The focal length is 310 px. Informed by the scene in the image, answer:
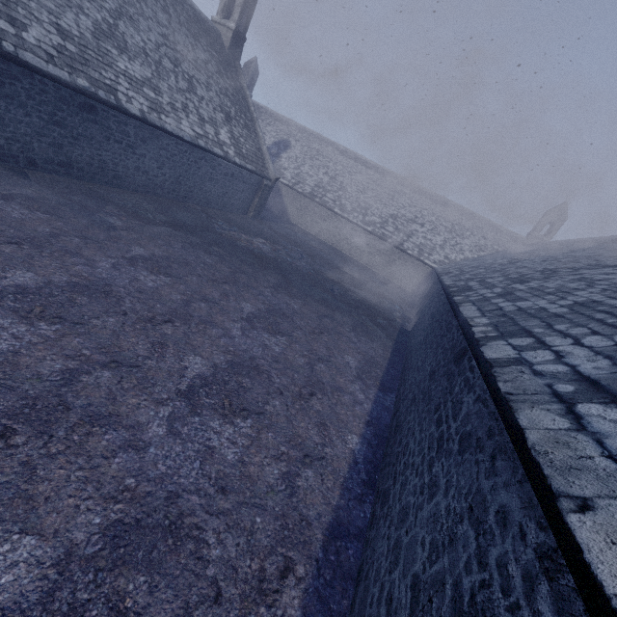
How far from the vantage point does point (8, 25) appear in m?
8.06

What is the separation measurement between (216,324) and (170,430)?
321 cm

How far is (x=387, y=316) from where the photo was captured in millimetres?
15625

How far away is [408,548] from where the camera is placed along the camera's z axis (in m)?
3.00

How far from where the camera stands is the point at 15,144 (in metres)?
9.13

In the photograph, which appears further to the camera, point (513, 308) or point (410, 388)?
point (410, 388)

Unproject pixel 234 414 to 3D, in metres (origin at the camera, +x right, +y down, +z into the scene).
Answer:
(-1.19, 1.71, 4.99)

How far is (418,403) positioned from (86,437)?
5156 millimetres

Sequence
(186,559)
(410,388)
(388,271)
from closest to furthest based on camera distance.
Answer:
(186,559), (410,388), (388,271)

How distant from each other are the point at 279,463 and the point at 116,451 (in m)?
2.15

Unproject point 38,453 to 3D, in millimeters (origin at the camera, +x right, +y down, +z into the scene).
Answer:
(-2813, 1509, 3209)

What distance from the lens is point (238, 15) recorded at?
1903 centimetres

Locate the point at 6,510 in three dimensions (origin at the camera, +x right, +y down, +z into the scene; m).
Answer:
(-2.67, 1.78, 2.72)

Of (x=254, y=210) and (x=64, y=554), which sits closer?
(x=64, y=554)

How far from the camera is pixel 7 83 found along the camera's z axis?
27.2 feet

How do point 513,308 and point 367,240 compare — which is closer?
point 513,308

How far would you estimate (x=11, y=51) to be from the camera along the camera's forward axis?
795cm

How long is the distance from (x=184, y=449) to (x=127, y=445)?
0.67m

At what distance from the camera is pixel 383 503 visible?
14.2 feet

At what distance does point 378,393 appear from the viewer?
7.98 m

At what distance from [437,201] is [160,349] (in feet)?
106

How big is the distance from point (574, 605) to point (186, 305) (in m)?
7.23

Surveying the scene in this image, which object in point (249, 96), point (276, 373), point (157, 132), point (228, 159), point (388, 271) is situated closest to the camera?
point (276, 373)
